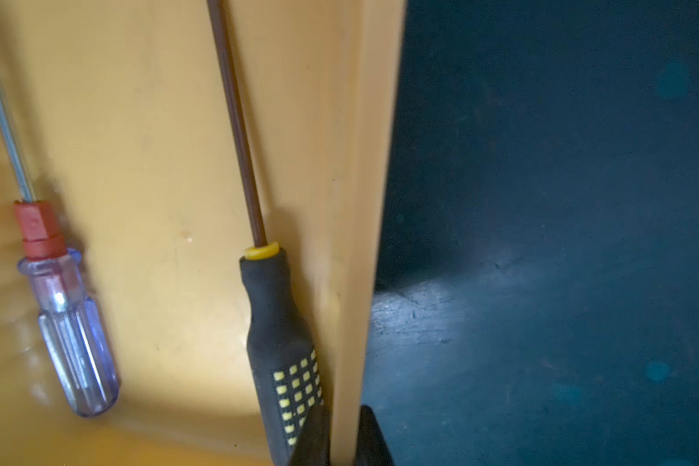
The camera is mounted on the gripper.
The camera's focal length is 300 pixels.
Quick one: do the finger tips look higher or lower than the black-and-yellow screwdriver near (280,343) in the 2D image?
lower
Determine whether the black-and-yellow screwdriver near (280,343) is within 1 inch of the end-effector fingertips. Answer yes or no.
no
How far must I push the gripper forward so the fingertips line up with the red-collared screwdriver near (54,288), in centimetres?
5.5 centimetres
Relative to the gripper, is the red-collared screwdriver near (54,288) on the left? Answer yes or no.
yes
